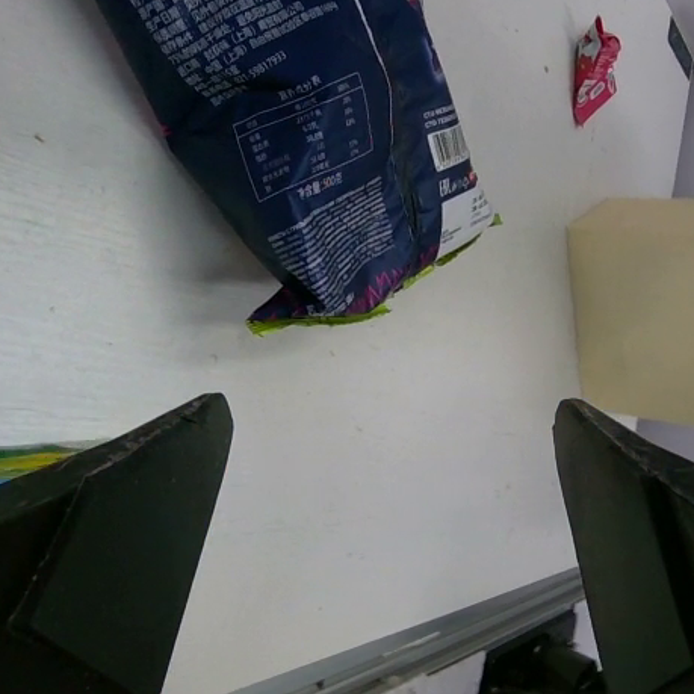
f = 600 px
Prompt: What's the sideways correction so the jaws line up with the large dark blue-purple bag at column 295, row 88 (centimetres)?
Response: left 4.2 centimetres

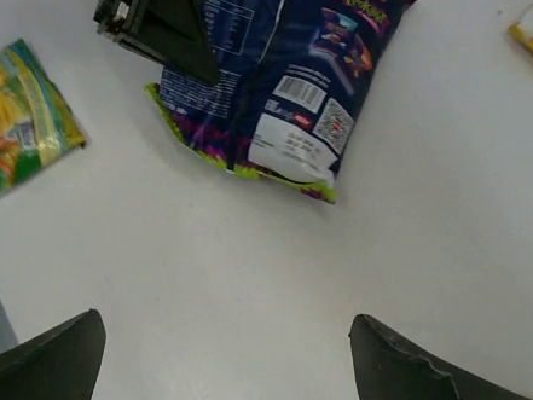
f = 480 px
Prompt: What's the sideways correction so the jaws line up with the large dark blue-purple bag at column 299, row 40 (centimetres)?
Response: right 4.4 centimetres

